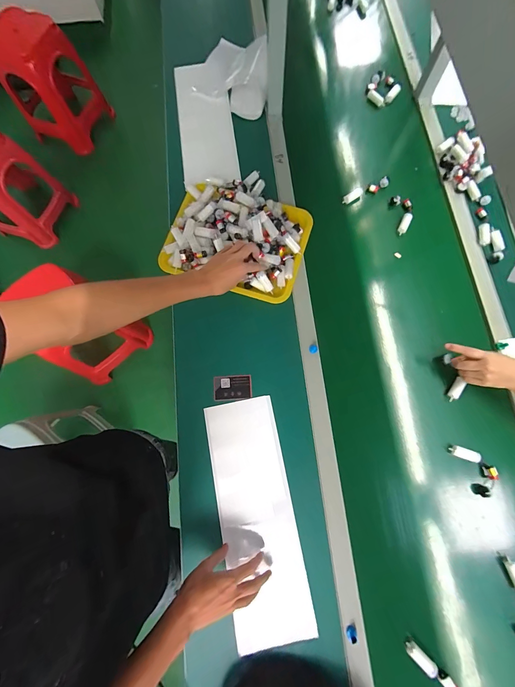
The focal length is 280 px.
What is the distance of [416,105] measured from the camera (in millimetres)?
867

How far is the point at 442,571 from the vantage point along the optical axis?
22.56 inches

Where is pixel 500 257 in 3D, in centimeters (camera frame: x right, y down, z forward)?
(59.8, -21.1, 70.0)

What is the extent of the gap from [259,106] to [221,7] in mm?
539

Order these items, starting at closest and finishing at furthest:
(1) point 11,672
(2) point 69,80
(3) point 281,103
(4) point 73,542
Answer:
(1) point 11,672, (4) point 73,542, (3) point 281,103, (2) point 69,80

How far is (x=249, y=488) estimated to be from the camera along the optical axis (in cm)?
59.0

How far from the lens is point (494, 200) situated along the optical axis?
735 millimetres

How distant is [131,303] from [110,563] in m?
0.33

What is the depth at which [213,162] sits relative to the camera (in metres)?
0.84

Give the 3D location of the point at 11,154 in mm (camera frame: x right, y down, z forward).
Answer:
(-1255, -964, 1452)

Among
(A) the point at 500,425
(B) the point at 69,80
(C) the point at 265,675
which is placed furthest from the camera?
(B) the point at 69,80

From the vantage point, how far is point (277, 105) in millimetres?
823

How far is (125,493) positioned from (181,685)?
0.45 meters

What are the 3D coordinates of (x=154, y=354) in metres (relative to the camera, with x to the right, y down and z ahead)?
(-0.528, 0.055, 1.456)

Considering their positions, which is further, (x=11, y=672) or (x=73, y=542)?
(x=73, y=542)

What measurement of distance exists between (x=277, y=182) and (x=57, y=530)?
2.929ft

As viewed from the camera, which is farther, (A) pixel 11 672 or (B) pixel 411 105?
(B) pixel 411 105

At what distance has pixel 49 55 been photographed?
1.52 metres

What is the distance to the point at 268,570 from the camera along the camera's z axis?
1.773ft

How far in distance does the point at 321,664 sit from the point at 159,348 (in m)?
1.25

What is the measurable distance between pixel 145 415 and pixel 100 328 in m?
1.15

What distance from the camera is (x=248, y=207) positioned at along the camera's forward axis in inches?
26.16
